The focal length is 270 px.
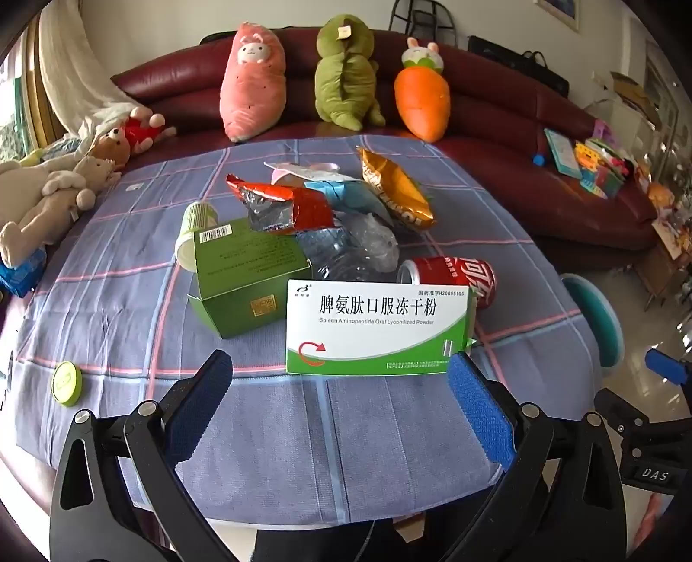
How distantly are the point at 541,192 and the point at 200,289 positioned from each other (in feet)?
3.270

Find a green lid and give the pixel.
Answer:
[67, 382]

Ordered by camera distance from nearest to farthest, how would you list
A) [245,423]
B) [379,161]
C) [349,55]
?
[245,423], [379,161], [349,55]

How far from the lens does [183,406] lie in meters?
0.067

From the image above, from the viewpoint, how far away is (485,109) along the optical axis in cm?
92.9

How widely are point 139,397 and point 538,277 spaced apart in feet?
1.731

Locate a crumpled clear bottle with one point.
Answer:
[350,250]

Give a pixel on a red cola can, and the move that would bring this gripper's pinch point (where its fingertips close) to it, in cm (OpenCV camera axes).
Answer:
(450,272), offset (11.0, -4.4, 11.4)

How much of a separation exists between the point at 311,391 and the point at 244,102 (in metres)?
0.983

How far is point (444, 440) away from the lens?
0.606 feet

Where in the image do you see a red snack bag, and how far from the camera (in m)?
[286, 207], 0.208 m

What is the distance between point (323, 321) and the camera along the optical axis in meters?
0.199

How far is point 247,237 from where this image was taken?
0.813 feet

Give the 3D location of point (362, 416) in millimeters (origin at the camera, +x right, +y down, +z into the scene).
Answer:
(20, 113, 201)

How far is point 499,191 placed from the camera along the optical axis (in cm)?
67.7

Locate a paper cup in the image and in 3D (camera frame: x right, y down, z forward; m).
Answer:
(189, 231), at (-0.171, -0.058, 0.270)

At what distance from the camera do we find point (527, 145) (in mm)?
1001

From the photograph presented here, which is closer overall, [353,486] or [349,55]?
[353,486]

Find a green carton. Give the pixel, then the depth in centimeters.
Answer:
(242, 276), 21.6 centimeters

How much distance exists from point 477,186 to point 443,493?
1.776 feet

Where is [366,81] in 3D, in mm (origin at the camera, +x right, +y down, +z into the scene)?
(101, -722, 759)

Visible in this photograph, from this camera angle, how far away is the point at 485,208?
42.7 cm

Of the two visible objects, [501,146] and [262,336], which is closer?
[262,336]
